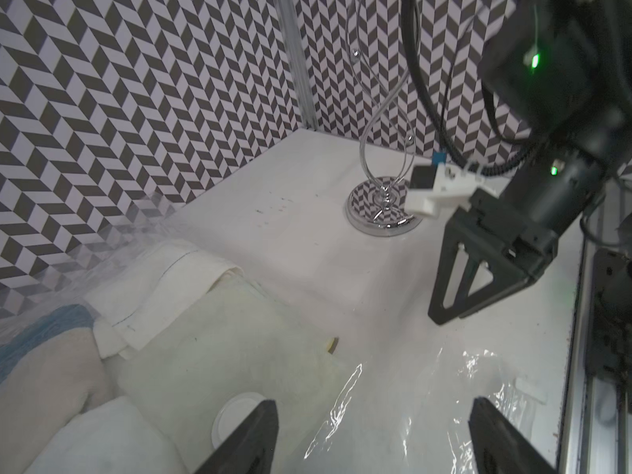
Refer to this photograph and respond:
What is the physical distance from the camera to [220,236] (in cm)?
49.9

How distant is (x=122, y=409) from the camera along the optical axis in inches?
12.30

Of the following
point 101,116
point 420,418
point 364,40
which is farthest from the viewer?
point 364,40

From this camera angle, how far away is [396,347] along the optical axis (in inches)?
11.88

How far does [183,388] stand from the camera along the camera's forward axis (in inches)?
12.23

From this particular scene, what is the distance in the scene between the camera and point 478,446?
73 mm

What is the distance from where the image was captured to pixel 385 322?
0.33 m

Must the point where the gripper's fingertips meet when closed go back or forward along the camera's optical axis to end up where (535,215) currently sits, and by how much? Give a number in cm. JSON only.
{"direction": "forward", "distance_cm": 6.5}

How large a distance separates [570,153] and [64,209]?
65.5 cm

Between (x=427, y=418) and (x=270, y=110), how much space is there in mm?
703

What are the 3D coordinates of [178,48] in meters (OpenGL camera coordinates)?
(-0.241, 0.318, -0.538)

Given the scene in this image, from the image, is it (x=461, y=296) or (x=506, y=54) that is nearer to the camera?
(x=506, y=54)

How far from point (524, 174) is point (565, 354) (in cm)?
23.1

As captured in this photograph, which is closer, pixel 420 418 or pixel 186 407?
pixel 420 418

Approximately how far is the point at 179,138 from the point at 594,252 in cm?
73.6

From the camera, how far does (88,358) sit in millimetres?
368

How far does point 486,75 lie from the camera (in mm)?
160

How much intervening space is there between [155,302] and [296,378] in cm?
22.0

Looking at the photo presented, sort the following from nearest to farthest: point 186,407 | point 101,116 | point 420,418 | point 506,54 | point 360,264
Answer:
point 506,54 → point 420,418 → point 186,407 → point 360,264 → point 101,116

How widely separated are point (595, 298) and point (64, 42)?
775mm

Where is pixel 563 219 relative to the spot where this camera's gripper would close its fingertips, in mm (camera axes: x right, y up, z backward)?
(149, 66, -61)

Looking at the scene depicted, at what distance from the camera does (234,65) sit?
2.034 feet

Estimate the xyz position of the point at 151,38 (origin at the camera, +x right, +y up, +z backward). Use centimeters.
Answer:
(-26.9, 31.1, -50.7)

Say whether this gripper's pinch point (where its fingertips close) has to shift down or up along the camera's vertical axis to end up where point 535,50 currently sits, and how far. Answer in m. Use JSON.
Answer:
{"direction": "up", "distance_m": 0.155}

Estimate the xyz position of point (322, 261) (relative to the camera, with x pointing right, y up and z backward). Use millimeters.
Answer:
(14, -37, -415)

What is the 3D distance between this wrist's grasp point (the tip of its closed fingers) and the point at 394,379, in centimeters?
22.2
